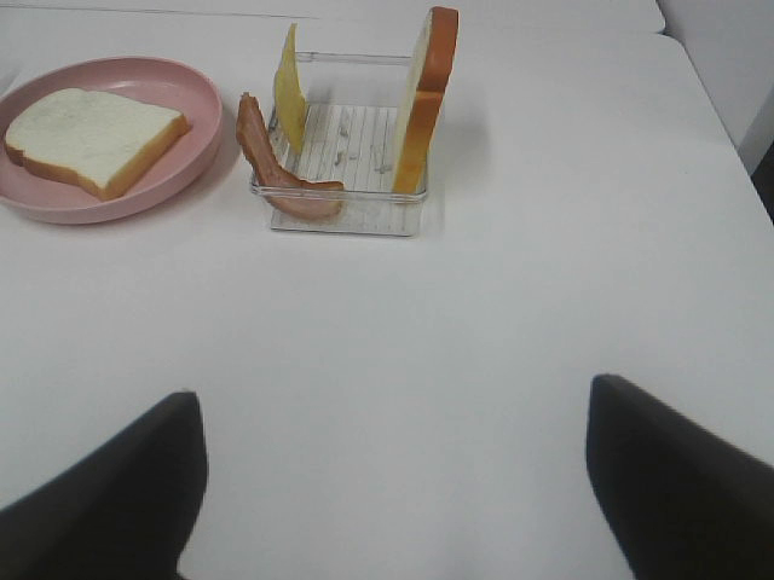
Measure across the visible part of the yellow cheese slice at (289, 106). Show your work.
Physical span ≈ 8.9 cm
Edges: (284, 43), (294, 150)
Span in pixels = √((294 - 284)² + (150 - 43)²) = 107 px
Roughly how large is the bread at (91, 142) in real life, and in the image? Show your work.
Physical span ≈ 12.9 cm
Edges: (12, 122), (156, 159)
Span in pixels = √((156 - 12)² + (159 - 122)²) = 149 px
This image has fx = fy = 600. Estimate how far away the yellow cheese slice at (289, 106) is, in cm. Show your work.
Depth = focal length · physical span / span in pixels = 600 · 8.9 / 107 = 49.9 cm
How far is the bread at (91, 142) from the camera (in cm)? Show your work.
Depth = focal length · physical span / span in pixels = 600 · 12.9 / 149 = 51.9 cm
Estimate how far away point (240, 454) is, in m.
0.365
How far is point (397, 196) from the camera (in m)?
0.450
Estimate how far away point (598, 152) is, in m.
0.549
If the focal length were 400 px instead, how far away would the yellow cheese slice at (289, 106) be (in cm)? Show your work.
Depth = focal length · physical span / span in pixels = 400 · 8.9 / 107 = 33.3 cm
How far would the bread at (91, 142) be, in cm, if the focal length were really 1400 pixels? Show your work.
Depth = focal length · physical span / span in pixels = 1400 · 12.9 / 149 = 121.2 cm
